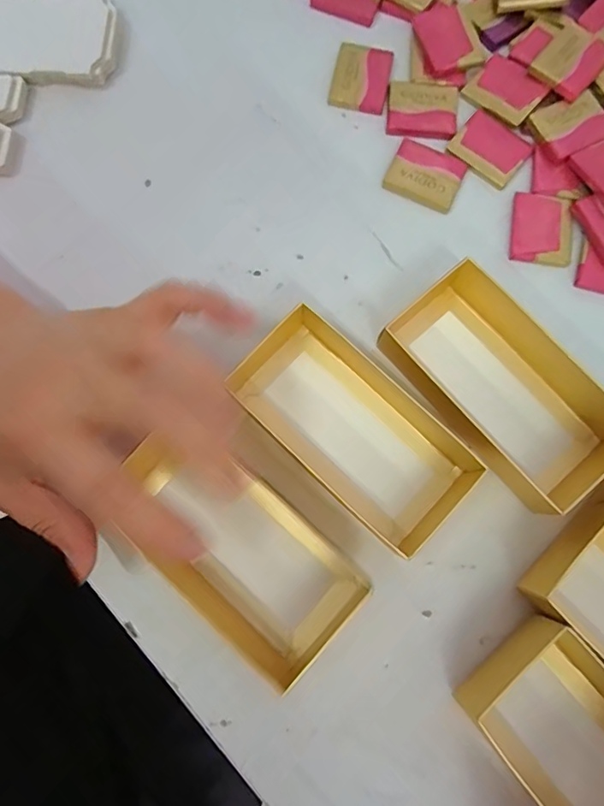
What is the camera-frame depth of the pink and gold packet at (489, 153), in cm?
28.2
